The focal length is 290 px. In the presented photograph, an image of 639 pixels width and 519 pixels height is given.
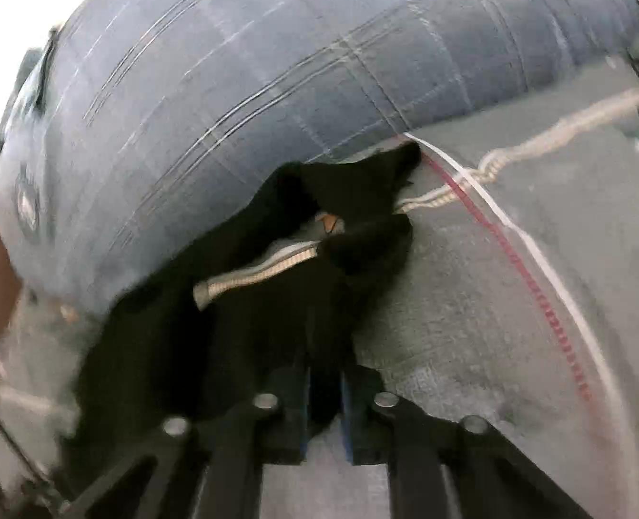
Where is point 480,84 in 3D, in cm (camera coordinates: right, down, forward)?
(15.8, -17.4, 21.9)

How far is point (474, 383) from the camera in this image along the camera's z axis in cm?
8.6

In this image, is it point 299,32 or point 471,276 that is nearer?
point 471,276

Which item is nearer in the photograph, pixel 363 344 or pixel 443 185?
pixel 363 344

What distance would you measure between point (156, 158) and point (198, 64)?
117mm

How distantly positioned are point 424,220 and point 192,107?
255mm

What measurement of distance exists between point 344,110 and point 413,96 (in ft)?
0.23

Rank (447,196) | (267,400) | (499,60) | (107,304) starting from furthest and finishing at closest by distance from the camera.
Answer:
(107,304) > (499,60) > (447,196) > (267,400)

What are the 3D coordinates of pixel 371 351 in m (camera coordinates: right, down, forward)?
(0.022, 0.039, 0.120)

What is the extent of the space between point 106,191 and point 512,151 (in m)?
0.43

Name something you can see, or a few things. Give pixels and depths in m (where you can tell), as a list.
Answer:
- pants (268,317)
- pillow (244,78): 0.239 m
- blanket (530,321): 0.086 m

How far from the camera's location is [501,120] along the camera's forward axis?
177mm

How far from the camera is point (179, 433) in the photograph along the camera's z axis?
0.06 m

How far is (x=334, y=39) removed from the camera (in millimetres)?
213

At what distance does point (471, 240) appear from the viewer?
0.12 metres

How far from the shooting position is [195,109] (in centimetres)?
25.6

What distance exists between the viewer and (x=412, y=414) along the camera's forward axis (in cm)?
7.1

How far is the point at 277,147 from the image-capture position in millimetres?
277
